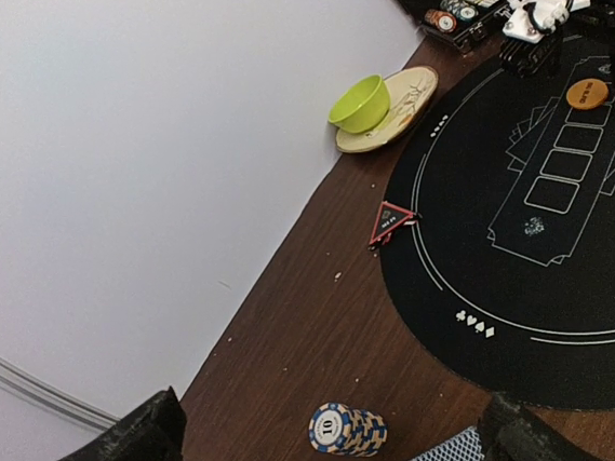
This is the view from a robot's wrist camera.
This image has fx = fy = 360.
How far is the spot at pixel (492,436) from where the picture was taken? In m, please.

0.081 m

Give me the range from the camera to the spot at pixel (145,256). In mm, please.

495 mm

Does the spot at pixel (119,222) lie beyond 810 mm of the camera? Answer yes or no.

No

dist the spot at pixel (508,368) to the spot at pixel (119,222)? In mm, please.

493 mm

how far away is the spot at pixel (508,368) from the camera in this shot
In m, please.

0.220 m

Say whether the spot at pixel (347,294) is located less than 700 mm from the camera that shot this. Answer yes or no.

Yes

